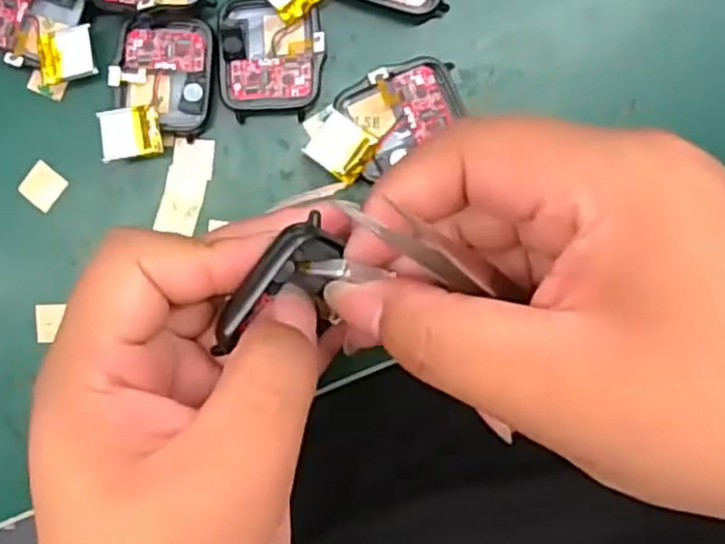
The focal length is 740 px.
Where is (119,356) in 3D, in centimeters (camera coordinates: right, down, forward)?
(-6.3, 2.1, 18.5)

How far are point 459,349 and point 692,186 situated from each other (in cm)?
6.1

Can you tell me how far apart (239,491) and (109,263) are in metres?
0.07

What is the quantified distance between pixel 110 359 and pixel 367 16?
0.16m

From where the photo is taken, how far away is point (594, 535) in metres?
0.28

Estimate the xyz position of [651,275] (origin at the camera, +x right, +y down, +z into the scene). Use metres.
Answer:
(0.059, 0.000, 0.175)

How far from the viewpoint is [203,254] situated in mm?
196

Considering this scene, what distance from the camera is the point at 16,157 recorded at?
0.899ft

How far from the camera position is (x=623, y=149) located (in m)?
0.18

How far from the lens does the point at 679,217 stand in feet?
0.57

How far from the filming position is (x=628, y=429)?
0.18 meters

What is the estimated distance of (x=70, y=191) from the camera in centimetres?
27.6

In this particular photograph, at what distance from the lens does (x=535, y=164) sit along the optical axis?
17.9cm

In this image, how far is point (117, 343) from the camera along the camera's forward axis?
0.18 meters

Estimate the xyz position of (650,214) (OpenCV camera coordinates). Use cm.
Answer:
(5.9, -1.4, 17.4)
